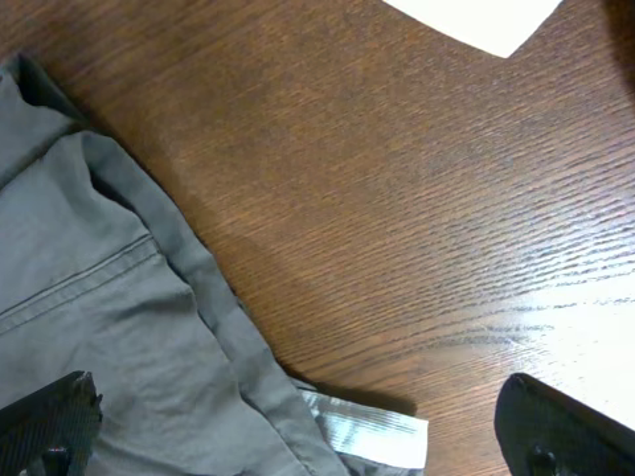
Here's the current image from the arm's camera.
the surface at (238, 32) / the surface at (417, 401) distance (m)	0.19
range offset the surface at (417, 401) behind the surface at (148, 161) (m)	0.03
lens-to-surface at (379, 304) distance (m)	0.20
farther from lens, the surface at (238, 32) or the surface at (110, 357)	surface at (110, 357)
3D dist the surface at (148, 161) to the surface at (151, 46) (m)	0.05
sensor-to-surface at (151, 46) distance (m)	0.17
